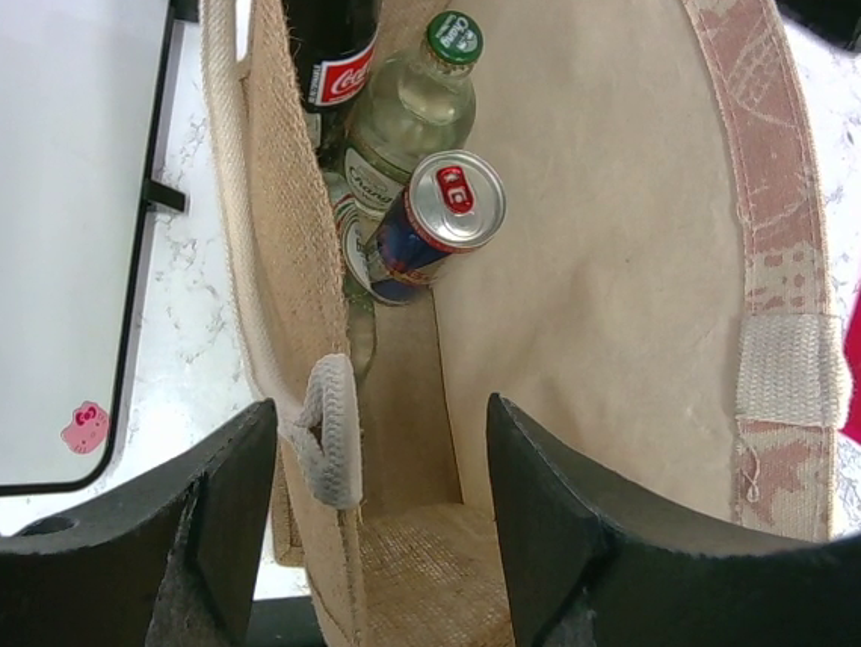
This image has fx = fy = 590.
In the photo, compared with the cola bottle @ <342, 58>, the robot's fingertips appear lower.
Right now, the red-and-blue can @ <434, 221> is 15.8 centimeters from the gripper tips.
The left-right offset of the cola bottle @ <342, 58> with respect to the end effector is 1.9 centimeters to the left.
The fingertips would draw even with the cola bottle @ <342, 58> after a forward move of 19.4 centimeters.
